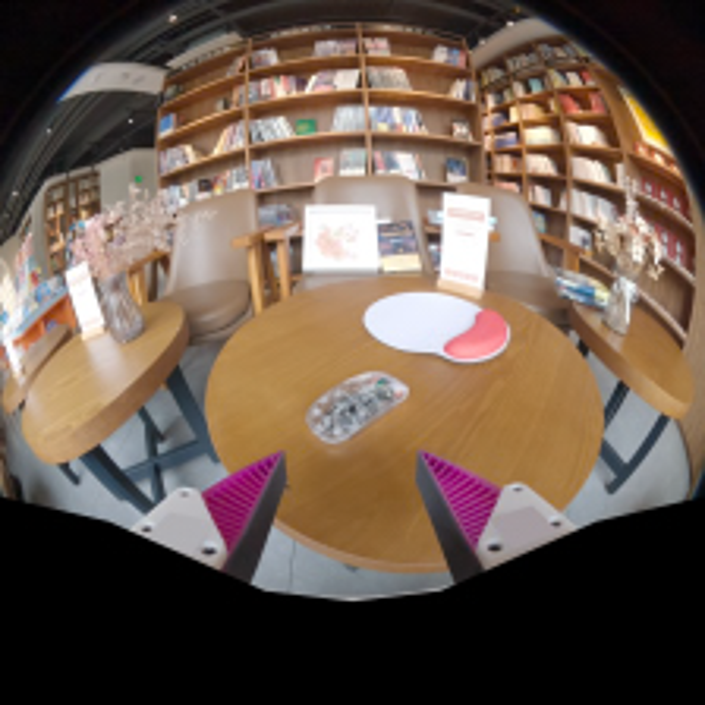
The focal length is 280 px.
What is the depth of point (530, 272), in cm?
110.5
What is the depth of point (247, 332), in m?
0.460
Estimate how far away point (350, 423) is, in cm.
26.4
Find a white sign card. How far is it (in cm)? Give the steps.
Pixel: (335, 237)
Endpoints: (306, 239), (376, 239)
Size in pixels = 376 - 306 = 70 px
True size ≈ 27.8 cm
Distance from the camera = focal length * true size / size in pixels = 280 * 27.8 / 70 = 111.2 cm
